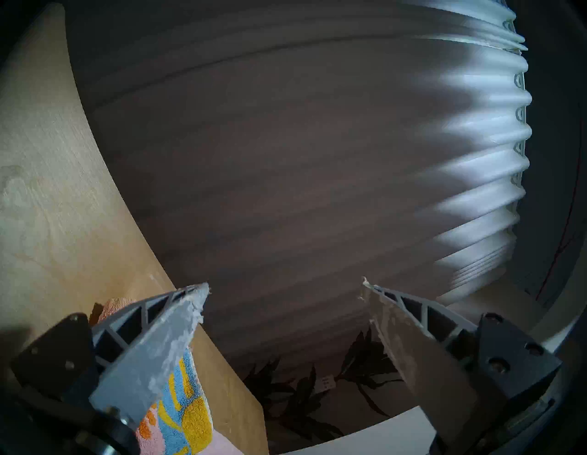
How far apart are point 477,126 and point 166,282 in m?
1.544

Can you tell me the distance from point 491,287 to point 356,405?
5.172 feet

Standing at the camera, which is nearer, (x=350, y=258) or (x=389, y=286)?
(x=350, y=258)

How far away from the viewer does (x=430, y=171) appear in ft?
3.548

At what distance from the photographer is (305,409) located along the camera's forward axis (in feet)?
3.759

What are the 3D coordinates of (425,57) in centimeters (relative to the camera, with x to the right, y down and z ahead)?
(59.7, -73.7, 82.3)

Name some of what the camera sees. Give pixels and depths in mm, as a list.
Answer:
- sunflower towel (180, 423): 221 mm

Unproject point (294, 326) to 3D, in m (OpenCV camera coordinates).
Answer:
(0.031, 0.606, 1.318)

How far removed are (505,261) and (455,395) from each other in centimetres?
242.4

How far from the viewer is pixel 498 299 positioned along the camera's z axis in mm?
1599

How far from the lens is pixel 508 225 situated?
4.646 ft

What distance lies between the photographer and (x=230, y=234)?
0.984 metres

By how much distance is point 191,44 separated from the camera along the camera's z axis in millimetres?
644

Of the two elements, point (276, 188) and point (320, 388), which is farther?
point (320, 388)

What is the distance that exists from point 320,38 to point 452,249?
1432 mm

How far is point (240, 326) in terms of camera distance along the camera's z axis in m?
1.224

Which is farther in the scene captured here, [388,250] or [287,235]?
[388,250]

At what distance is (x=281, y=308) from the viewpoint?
122.7 centimetres
